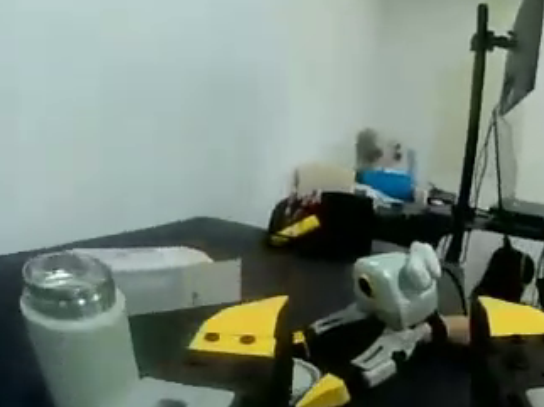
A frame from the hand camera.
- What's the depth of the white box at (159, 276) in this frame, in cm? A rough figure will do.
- Around 43 centimeters
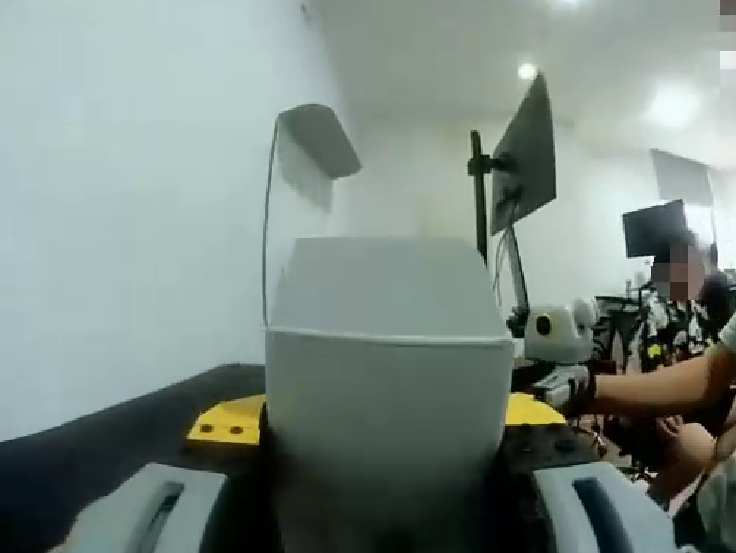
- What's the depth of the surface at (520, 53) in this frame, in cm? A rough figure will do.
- Around 147 centimeters
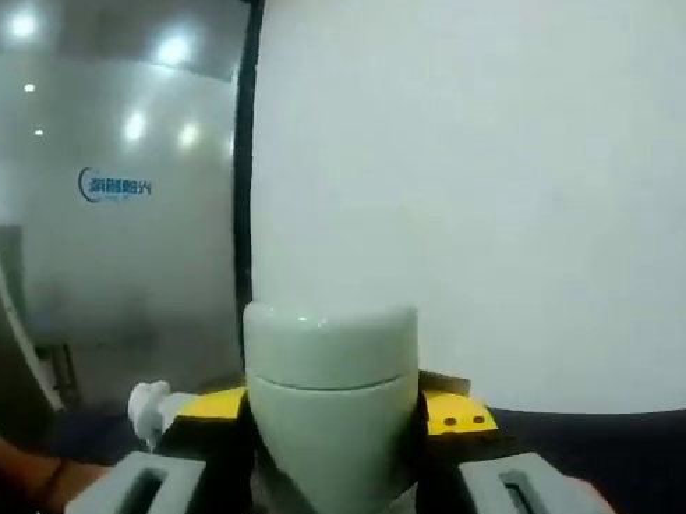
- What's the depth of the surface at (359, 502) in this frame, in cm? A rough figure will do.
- Around 8 centimeters
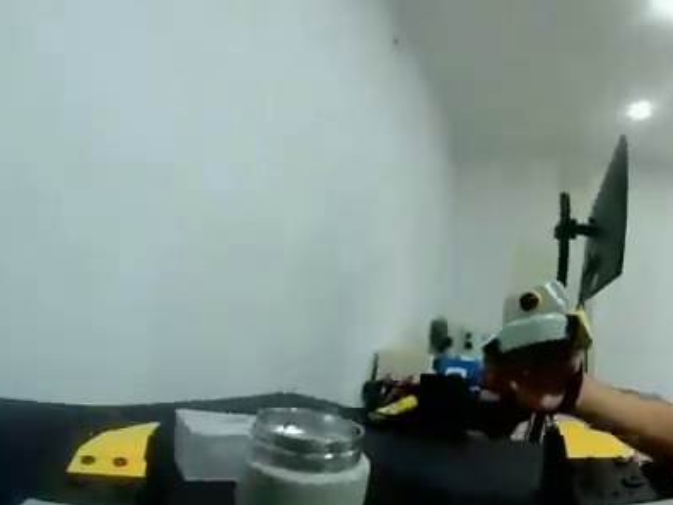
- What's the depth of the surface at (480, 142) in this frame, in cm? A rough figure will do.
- Around 245 centimeters
